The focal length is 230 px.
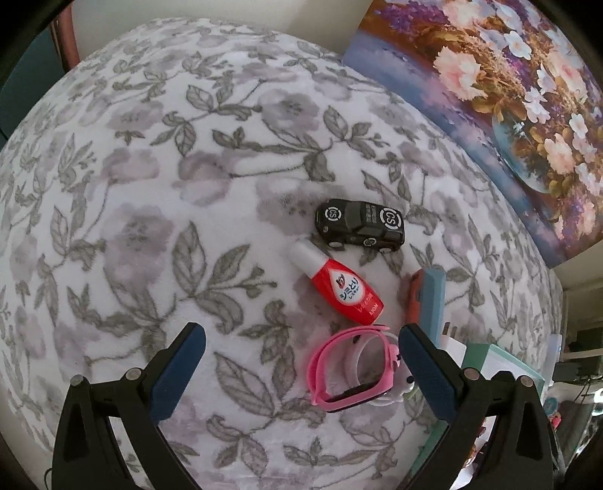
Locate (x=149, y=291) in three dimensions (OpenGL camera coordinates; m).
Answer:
(-0.105, -0.023, -0.135)

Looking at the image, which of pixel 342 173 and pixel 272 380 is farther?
pixel 342 173

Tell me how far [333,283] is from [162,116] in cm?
22.4

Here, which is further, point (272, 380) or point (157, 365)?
point (272, 380)

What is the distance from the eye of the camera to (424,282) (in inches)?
5.91

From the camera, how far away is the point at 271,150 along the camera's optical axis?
0.18 meters

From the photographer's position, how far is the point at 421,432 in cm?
15.3

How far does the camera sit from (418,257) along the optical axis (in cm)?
19.0

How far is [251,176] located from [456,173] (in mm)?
257

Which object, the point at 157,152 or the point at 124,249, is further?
the point at 157,152

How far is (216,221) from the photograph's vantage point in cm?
15.7

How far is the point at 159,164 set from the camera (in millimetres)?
156

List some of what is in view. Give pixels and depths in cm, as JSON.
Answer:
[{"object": "pink watch", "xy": [352, 368], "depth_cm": 14.4}, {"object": "white cap", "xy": [307, 258], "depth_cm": 15.3}, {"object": "black toy car", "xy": [361, 225], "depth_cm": 15.7}]

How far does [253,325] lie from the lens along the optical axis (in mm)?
148

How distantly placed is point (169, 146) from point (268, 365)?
195 mm

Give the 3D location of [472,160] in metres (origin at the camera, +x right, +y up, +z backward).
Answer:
(0.269, 0.153, -0.262)

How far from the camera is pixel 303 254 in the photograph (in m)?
0.15

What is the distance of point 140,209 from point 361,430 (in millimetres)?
247
